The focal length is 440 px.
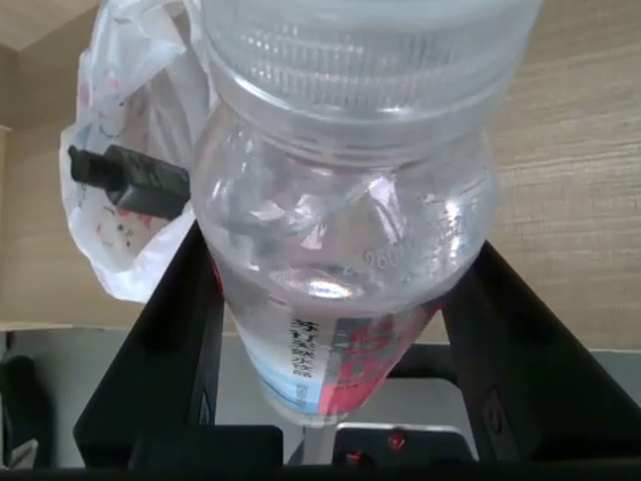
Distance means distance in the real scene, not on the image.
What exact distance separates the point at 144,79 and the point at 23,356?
1.706m

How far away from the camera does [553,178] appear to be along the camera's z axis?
323 mm

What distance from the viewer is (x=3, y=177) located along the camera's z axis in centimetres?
69.5

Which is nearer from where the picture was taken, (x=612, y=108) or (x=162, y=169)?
(x=612, y=108)

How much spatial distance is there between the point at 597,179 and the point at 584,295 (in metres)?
0.080

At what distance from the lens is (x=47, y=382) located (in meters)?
1.628

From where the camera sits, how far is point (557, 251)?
31.6 centimetres

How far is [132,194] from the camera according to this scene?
0.402 m

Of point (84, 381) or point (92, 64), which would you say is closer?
point (92, 64)

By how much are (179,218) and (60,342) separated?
5.207 feet

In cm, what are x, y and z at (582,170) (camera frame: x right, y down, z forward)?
(18.2, -4.9, 31.6)

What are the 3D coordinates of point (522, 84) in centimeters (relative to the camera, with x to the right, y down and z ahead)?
(15.2, -11.8, 34.1)

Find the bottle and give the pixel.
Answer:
[350, 227]

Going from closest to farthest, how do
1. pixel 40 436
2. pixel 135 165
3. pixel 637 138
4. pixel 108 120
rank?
pixel 637 138 < pixel 135 165 < pixel 108 120 < pixel 40 436

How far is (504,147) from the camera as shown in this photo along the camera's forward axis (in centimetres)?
34.1

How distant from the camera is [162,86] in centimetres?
49.9

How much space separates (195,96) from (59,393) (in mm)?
1598

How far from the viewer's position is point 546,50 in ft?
1.105
